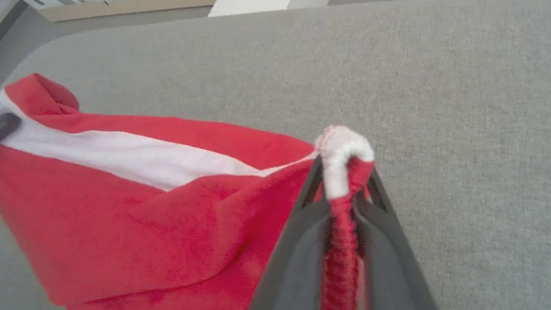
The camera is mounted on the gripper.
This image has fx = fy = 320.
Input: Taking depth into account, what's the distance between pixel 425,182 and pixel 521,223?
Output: about 56 millimetres
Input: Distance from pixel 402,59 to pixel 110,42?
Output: about 400 millimetres
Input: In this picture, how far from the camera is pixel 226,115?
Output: about 292 millimetres
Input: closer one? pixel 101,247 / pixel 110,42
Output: pixel 101,247
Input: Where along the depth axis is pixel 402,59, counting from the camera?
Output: about 243 millimetres
